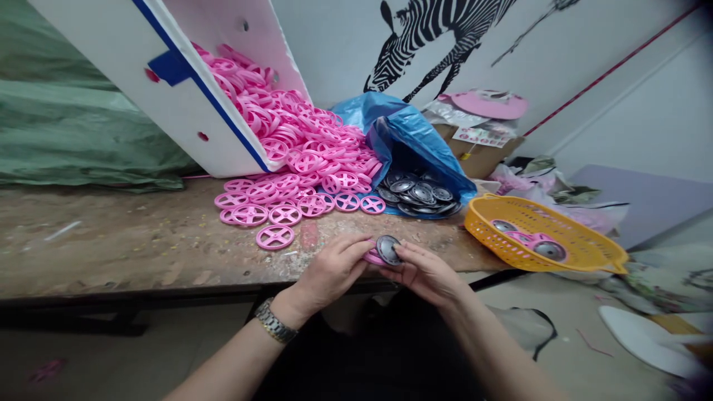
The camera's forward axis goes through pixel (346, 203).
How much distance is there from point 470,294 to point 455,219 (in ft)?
0.971

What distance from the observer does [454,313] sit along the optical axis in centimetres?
22.1

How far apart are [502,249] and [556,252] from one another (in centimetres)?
13.6

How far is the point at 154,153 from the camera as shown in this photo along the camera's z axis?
17.17 inches

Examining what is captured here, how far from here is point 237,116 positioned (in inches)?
12.89

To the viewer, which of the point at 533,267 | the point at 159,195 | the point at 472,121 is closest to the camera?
the point at 533,267

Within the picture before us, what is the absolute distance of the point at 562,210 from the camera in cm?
90.5

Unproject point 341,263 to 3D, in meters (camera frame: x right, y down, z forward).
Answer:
(-0.006, 0.096, 0.213)

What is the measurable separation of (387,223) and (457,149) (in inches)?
35.24

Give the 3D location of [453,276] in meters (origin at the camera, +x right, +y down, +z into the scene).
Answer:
(0.139, 0.126, 0.229)

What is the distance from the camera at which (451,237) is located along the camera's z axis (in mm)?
403

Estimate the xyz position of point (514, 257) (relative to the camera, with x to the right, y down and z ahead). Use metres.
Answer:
(0.309, 0.132, 0.324)

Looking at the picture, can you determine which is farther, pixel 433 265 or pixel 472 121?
pixel 472 121

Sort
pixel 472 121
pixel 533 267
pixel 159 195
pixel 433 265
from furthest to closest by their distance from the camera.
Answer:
pixel 472 121, pixel 159 195, pixel 533 267, pixel 433 265

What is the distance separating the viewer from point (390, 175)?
21.35 inches

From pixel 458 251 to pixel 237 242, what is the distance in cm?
43.9

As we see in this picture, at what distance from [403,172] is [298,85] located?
1.633ft

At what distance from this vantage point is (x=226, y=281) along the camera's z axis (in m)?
0.257

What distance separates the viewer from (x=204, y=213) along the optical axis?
37.2 centimetres

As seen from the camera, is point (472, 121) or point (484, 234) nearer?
point (484, 234)

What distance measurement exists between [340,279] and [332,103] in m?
1.262

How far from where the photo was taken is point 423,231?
41.0cm
